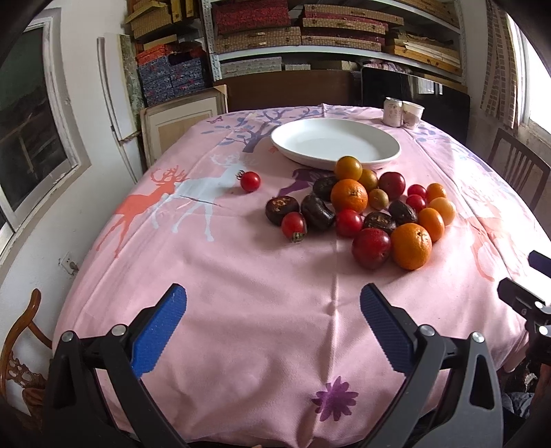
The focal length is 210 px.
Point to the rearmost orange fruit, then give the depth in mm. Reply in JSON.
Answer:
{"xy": [348, 168], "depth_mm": 245}

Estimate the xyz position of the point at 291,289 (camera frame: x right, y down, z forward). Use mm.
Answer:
(17, 56, 184)

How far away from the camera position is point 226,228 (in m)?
0.254

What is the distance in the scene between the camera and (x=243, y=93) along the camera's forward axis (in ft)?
3.777

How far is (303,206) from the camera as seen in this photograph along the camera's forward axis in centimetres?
22.7

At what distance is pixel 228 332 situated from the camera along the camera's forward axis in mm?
153

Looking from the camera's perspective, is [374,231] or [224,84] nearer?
[374,231]

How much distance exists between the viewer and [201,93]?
3.651 ft

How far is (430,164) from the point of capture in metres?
0.344

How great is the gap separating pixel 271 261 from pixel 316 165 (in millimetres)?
176

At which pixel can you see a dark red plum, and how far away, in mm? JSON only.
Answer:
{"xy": [371, 248], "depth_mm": 178}

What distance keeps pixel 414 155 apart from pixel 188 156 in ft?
1.666

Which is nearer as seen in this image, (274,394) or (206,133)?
(274,394)

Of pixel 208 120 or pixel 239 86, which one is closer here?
pixel 208 120

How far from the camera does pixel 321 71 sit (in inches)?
40.70

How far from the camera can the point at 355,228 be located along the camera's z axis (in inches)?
8.37

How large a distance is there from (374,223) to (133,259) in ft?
0.917

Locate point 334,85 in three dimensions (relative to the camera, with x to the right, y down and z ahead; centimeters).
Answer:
(38.7, -88.9, 107.8)

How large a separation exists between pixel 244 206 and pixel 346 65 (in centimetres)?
140.1
